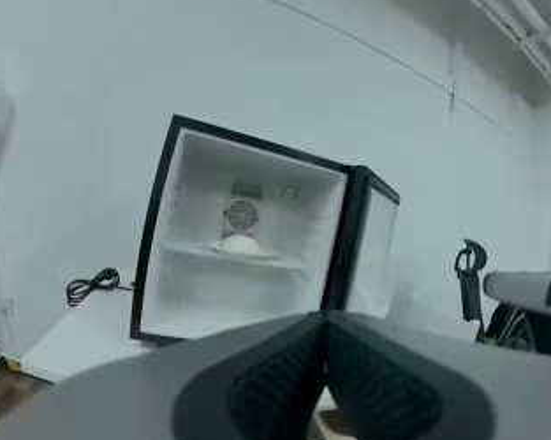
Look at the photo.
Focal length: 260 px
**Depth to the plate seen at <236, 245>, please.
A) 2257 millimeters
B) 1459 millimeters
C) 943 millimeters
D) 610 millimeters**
D) 610 millimeters

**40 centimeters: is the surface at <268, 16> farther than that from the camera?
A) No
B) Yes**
B) Yes

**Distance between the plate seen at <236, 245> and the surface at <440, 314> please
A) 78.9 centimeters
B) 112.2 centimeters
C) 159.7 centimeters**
A) 78.9 centimeters

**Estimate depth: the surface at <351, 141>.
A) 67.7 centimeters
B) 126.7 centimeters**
B) 126.7 centimeters

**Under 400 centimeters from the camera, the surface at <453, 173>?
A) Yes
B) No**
A) Yes

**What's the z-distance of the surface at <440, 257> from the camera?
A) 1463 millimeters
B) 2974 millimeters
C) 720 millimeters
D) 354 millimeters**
A) 1463 millimeters

